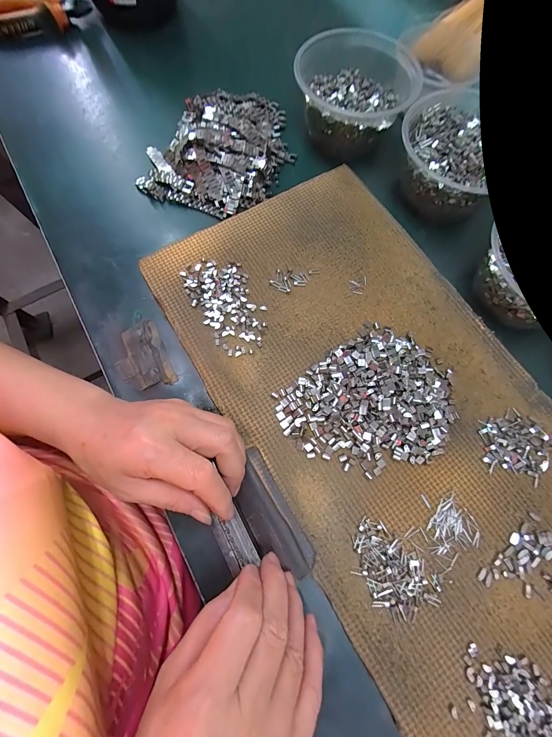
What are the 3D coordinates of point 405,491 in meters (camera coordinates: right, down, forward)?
(0.109, 0.103, 0.247)

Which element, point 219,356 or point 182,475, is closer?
point 182,475

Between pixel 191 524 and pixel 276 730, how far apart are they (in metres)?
0.130

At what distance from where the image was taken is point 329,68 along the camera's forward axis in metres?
0.344

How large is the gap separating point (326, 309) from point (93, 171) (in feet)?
1.057

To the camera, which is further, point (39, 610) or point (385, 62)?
point (385, 62)

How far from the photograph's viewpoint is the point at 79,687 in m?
0.146

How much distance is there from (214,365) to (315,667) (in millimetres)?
222

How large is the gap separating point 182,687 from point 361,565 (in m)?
0.140

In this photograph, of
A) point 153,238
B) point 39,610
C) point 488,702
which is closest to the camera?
point 39,610

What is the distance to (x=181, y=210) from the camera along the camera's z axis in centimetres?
33.1

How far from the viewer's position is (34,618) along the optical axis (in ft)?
0.473

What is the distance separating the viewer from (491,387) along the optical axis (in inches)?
10.89

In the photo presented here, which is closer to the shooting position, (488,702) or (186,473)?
(186,473)

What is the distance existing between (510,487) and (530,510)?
0.021 metres

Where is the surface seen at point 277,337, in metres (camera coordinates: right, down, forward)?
(0.001, -0.029, 0.281)

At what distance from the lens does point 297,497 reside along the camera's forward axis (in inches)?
9.61

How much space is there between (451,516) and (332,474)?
0.101 meters

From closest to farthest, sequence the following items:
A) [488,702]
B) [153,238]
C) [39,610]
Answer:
[39,610], [488,702], [153,238]

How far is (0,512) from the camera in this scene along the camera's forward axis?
152 mm

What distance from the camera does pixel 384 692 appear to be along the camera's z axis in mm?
208

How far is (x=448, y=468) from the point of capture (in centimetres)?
25.3

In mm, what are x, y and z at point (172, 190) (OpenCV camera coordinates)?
(-115, -199, 329)
